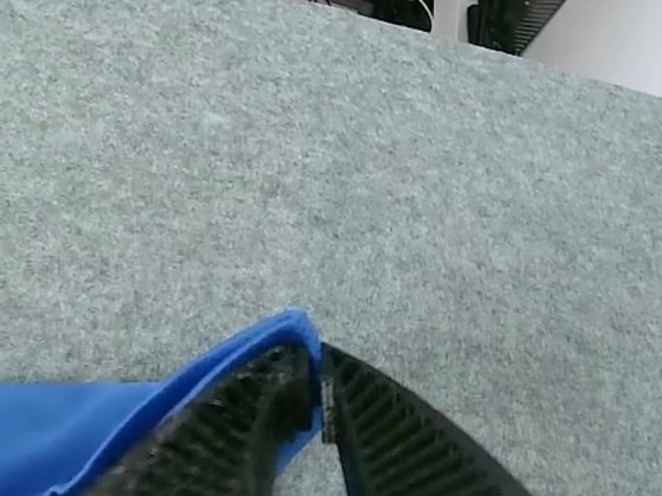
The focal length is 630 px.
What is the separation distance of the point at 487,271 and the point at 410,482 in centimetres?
27.8

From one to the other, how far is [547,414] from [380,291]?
11.1 cm

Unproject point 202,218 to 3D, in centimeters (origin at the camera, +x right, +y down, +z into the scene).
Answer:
(-7.0, -1.6, 34.5)

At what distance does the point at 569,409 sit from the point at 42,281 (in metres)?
0.28

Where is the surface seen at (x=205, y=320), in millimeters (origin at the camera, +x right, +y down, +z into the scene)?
(-64, 37, 327)

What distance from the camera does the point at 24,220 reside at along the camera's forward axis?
33.1cm

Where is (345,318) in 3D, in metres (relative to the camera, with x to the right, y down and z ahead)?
(0.008, 0.038, 0.338)

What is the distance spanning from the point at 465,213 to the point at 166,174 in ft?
0.56

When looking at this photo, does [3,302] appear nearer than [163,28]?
Yes

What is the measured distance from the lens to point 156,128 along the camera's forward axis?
358 millimetres

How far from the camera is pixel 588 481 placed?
329mm

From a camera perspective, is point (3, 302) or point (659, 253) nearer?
point (3, 302)

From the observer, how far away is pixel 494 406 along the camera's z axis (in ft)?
1.10

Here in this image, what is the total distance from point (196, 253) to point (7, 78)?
14.4 centimetres

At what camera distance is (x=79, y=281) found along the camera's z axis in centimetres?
32.5

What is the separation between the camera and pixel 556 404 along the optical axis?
1.116 feet

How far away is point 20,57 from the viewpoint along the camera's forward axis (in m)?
0.36

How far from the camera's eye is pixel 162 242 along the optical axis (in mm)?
337

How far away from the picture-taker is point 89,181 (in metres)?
0.34

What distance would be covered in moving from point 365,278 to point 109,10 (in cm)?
21.9
